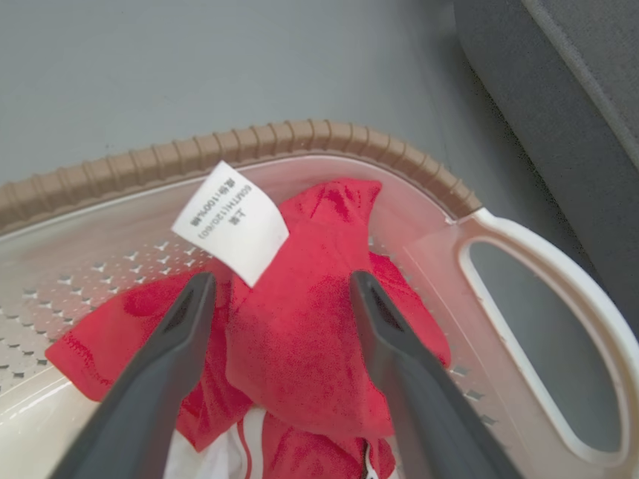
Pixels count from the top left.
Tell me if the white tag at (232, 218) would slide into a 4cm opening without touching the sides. yes
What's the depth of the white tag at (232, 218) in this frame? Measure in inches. ~4.0in
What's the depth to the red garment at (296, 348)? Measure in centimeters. ~10.6cm
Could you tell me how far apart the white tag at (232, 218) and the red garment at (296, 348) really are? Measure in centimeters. ~4.2cm
